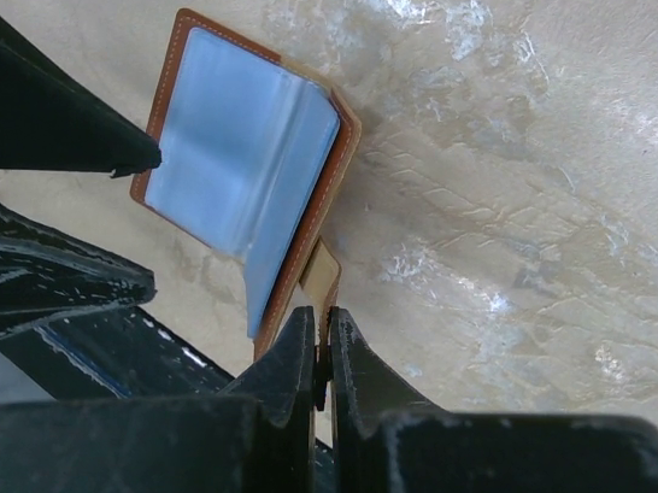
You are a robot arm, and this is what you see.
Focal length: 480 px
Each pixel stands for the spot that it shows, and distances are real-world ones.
Between the spot at x=544, y=59 and the spot at x=403, y=116, the distance is 2 inches.
Looking through the camera, the spot at x=577, y=35 is about 7 inches away.
The estimated depth of the spot at x=593, y=135 from the camera is 7 inches.
